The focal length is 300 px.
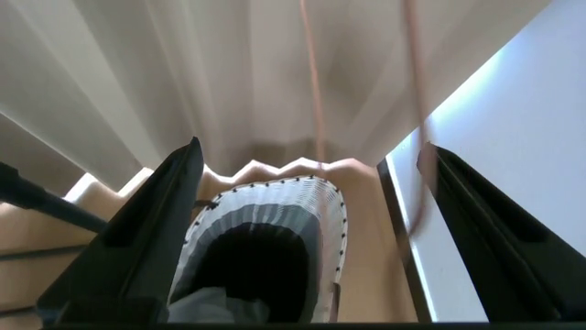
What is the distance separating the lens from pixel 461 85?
2.258ft

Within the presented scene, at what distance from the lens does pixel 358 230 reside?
107.2 centimetres

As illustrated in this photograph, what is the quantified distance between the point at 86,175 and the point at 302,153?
698 mm

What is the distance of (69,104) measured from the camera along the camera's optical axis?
55.4cm

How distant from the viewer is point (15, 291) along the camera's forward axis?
0.836 meters

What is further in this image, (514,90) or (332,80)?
(332,80)

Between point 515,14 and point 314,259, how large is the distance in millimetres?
696

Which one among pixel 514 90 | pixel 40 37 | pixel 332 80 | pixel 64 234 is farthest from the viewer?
pixel 64 234

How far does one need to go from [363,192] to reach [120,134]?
817mm

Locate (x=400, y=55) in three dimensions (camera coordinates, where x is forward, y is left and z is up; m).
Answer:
(0.680, -0.246, 0.256)

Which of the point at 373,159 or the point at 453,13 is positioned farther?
the point at 373,159

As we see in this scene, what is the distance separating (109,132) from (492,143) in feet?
2.751

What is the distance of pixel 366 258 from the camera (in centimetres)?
104.4

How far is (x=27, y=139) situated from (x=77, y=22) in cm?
39.8

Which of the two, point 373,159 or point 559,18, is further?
point 373,159

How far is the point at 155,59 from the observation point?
19.57 inches

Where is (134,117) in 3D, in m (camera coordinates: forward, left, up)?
(0.641, 0.346, 0.107)

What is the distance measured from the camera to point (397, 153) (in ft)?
3.317

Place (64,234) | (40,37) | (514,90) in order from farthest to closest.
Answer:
(64,234) > (514,90) > (40,37)

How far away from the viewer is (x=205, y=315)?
0.660 m

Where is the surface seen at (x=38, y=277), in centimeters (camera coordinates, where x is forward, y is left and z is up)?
(85.5, 74.3, -32.1)

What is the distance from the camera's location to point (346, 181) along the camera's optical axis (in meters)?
1.132

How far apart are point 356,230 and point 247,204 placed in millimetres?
492
